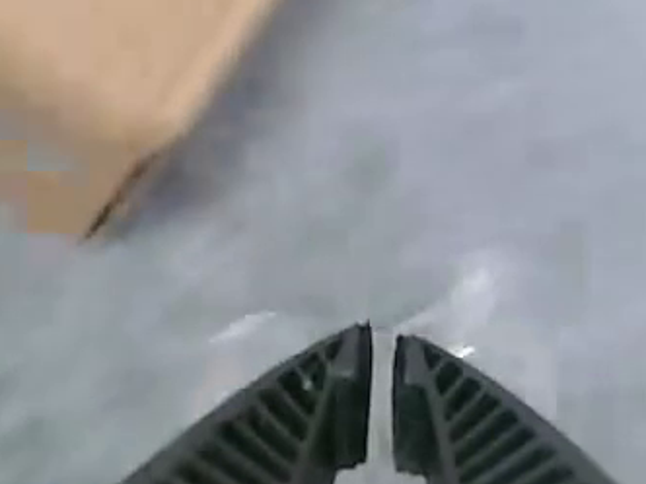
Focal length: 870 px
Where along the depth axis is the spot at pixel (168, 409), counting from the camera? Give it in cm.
19.7 centimetres
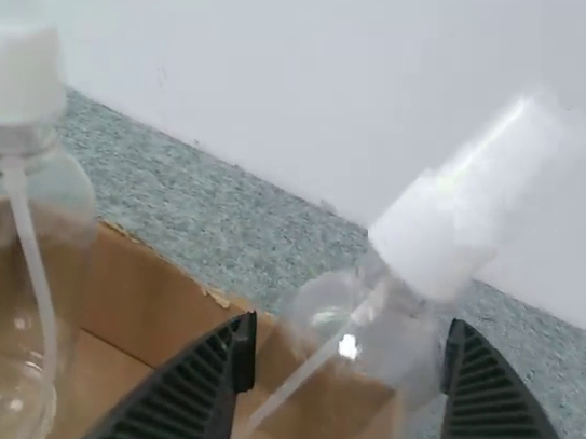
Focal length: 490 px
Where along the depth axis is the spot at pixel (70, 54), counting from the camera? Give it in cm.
31.4 centimetres
